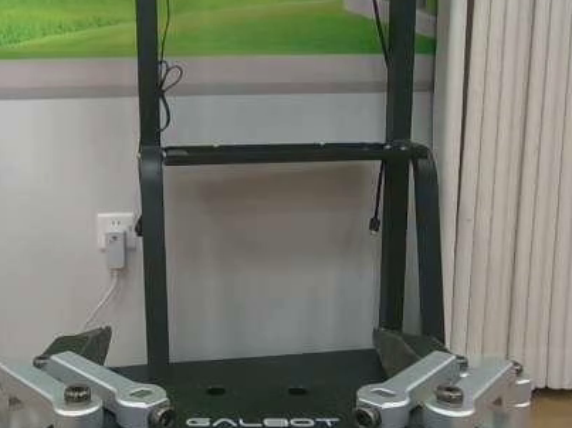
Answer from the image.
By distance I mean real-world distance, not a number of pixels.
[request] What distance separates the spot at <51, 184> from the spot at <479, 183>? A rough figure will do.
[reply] about 0.9 m
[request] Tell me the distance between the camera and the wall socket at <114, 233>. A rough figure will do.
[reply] about 1.2 m
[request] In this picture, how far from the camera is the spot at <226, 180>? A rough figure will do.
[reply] about 1.3 m
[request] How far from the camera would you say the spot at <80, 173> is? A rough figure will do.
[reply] about 1.2 m
